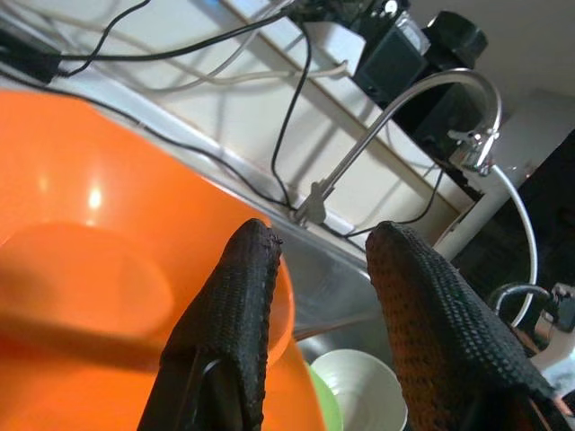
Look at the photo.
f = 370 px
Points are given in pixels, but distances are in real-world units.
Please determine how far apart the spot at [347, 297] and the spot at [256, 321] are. 62.9 cm
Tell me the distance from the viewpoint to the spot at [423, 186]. 73.8 cm
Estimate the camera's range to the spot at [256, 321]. 6.6 cm
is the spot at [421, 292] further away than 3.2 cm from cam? yes
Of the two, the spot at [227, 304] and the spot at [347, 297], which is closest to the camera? the spot at [227, 304]
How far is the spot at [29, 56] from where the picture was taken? 36.9 cm
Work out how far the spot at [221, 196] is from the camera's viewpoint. 27.2 cm
